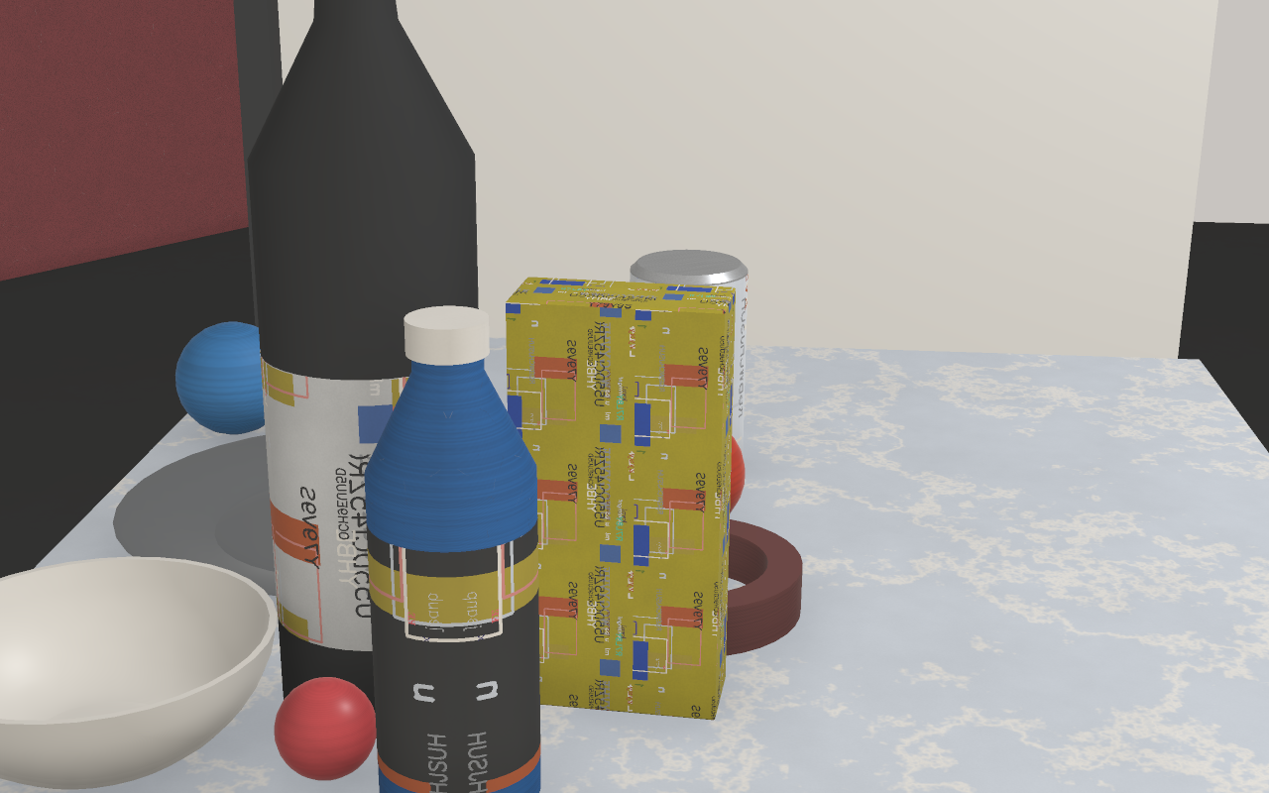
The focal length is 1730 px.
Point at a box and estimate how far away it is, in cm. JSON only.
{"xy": [628, 487], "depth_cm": 69.7}
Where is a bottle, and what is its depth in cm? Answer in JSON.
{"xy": [453, 574], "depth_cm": 61.1}
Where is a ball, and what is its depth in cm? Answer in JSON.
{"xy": [325, 729], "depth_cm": 65.8}
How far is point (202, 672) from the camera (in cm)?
73.4
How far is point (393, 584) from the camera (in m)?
0.619
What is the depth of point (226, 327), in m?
1.027
